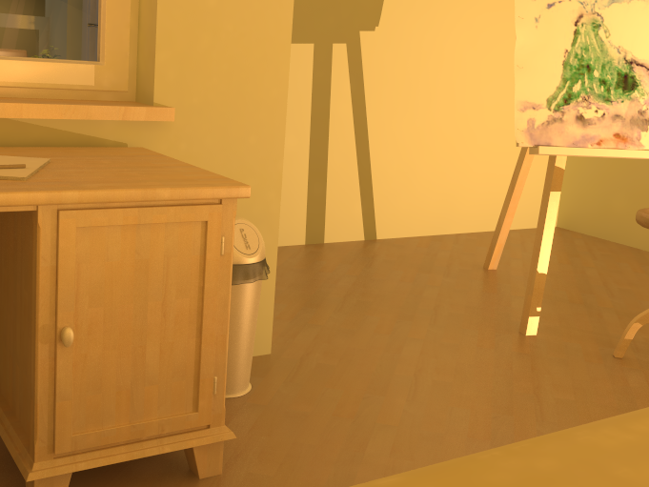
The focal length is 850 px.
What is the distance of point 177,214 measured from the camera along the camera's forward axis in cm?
186

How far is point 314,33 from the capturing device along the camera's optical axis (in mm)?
4342

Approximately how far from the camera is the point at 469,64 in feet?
16.3

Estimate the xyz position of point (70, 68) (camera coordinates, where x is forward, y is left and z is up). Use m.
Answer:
(2.46, 0.75, 0.52)

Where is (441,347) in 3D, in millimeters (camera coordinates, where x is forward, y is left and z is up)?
(3128, -431, -381)

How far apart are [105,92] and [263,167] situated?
1.80ft

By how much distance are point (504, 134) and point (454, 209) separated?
580 millimetres

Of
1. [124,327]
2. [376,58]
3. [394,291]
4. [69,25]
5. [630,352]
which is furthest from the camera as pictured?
[376,58]

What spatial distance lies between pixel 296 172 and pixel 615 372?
205 centimetres

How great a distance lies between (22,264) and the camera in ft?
6.26

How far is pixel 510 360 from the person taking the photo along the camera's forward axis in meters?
3.04

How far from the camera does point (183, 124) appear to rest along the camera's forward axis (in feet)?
8.40

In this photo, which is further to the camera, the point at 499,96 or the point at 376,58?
the point at 499,96

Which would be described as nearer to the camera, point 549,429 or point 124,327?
point 124,327

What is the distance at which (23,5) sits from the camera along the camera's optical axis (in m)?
2.38

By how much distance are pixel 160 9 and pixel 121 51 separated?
0.20m

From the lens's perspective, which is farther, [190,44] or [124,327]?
[190,44]

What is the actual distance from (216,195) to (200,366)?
1.33 feet

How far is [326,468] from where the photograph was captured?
2163mm

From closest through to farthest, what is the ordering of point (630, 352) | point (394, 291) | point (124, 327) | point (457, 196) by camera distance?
point (124, 327) → point (630, 352) → point (394, 291) → point (457, 196)

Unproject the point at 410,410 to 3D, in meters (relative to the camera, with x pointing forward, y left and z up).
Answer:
(2.55, -0.26, -0.50)

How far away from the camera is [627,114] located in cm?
338

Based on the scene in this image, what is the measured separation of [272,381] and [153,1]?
3.99 ft
